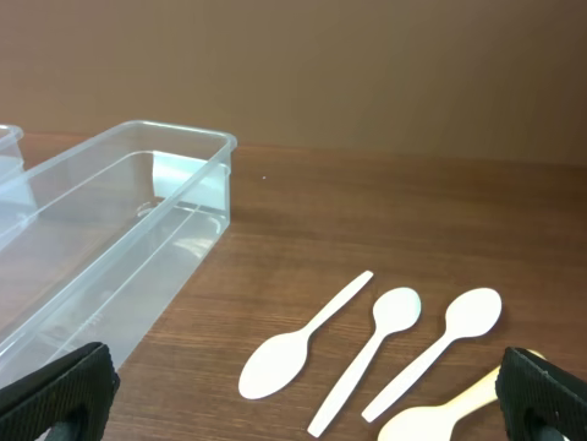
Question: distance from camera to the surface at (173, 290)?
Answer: The surface at (173, 290) sits about 35.1 cm away.

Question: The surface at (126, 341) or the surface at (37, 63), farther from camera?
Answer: The surface at (37, 63) is further.

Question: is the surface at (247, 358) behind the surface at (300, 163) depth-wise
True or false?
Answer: False.

